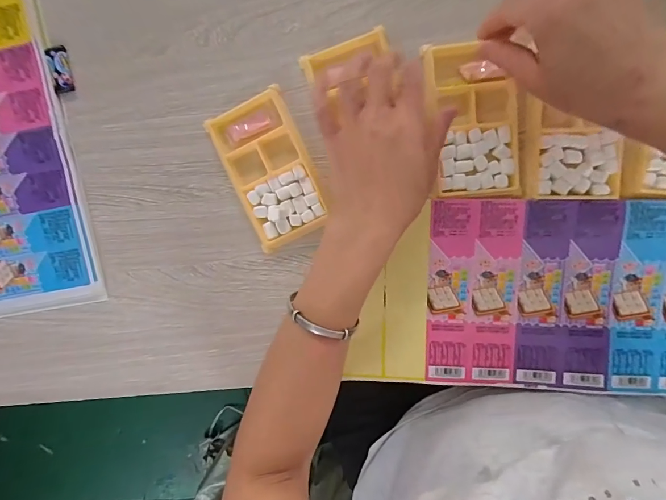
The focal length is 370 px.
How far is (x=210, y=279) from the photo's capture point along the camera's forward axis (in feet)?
1.22

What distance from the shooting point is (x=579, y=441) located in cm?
27.0

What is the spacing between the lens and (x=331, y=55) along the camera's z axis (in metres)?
0.33

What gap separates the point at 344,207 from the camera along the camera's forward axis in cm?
27.6

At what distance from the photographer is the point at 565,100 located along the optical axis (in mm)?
243

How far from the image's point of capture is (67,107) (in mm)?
384

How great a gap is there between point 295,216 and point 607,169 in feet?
0.89

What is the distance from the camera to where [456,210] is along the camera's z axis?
1.094 ft

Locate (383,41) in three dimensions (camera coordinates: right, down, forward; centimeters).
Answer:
(4.4, -18.2, 32.7)

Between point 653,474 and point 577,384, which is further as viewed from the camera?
point 577,384

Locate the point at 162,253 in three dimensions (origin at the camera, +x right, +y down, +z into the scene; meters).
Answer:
(-0.171, 0.004, 0.377)

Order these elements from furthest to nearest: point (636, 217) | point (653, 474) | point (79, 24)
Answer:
point (79, 24) > point (636, 217) > point (653, 474)

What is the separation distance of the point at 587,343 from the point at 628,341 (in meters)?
0.04

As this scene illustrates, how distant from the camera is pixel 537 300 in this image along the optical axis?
0.34 metres

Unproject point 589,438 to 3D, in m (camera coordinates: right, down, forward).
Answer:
(0.184, 0.135, 0.269)

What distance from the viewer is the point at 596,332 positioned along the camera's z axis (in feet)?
1.10

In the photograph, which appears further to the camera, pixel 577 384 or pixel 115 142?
pixel 115 142

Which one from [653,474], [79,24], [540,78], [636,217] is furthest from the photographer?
[79,24]

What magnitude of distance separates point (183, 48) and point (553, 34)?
0.32m

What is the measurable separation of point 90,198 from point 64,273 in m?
0.08

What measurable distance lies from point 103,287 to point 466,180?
0.37 meters

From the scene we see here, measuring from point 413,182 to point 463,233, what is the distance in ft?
0.32

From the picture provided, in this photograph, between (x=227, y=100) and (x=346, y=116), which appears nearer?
(x=346, y=116)
